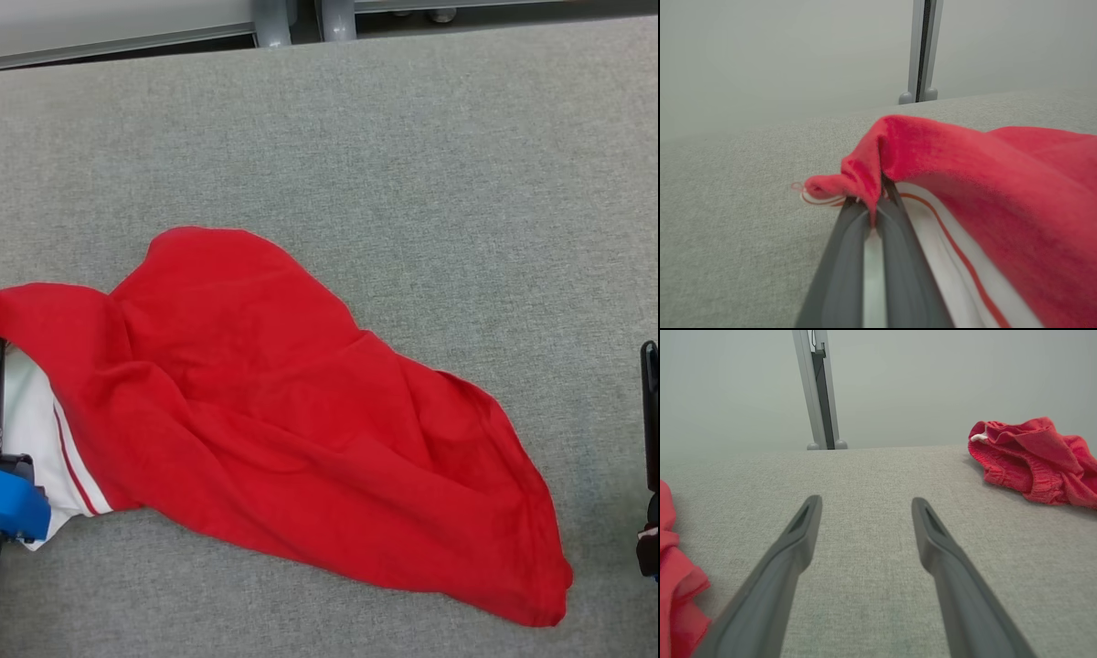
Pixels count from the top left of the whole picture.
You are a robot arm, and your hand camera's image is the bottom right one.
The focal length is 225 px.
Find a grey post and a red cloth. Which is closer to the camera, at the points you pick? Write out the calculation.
Grey post: pixel (819, 385), depth ≈ 61.9 cm
Red cloth: pixel (1052, 460), depth ≈ 20.3 cm
Comparison: 20.3 < 61.9
Answer: red cloth
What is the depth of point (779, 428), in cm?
66.5
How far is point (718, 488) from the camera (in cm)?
27.3
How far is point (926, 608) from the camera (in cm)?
14.6
